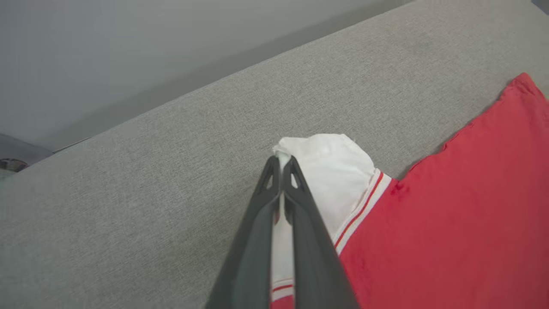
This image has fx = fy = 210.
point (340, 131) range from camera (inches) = 8
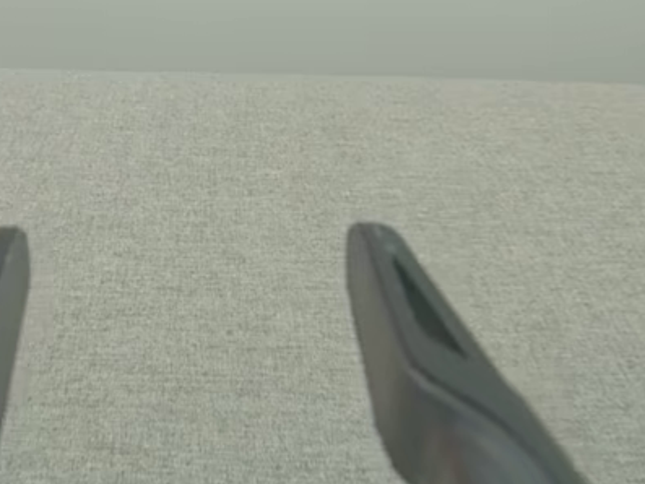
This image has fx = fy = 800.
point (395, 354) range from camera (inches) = 4
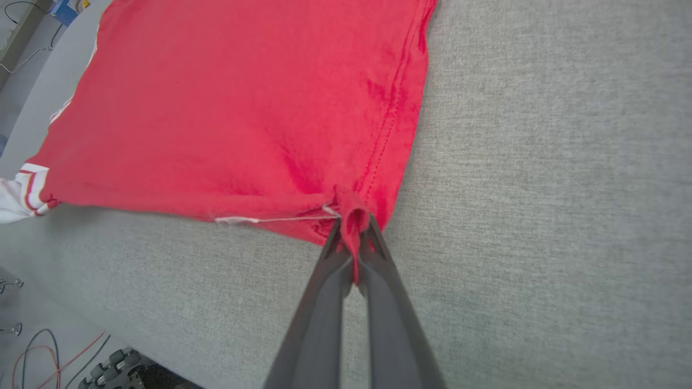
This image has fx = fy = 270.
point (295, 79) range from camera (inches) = 7
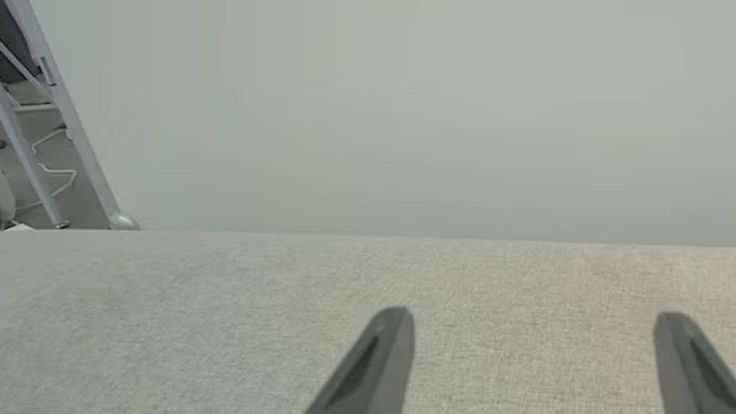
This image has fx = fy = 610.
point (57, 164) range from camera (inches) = 71
